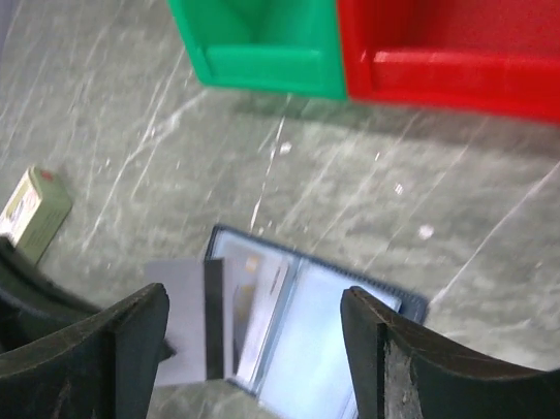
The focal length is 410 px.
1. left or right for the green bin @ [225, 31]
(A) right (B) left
B
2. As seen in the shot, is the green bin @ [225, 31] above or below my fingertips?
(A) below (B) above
B
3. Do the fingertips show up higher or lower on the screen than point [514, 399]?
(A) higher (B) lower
A
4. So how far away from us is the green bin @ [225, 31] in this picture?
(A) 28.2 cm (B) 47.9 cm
A
